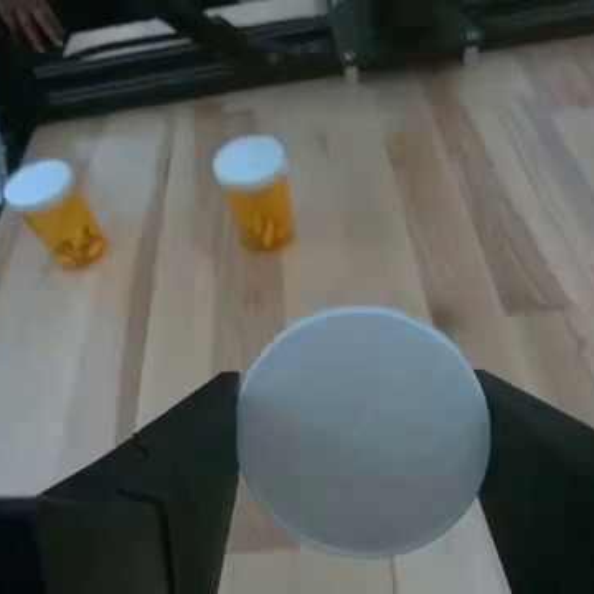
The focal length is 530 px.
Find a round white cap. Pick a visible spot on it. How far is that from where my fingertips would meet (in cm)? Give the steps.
Where the fingertips would meet: pixel (354, 390), depth: about 10.9 cm
Round white cap: pixel (363, 421), depth: about 9.1 cm
Ahead = object depth - fingertip depth = 9.1 - 10.9 = -1.8 cm
Right of the fingertips: about 0.0 cm
Down from the fingertips: about 0.2 cm
Distance = sqrt(ahead^2 + right^2 + down^2) = sqrt((-1.8)^2 + 0.0^2 + 0.2^2) = 1.8 cm
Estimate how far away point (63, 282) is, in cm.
38.3
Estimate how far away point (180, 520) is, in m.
0.067
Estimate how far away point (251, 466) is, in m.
0.093
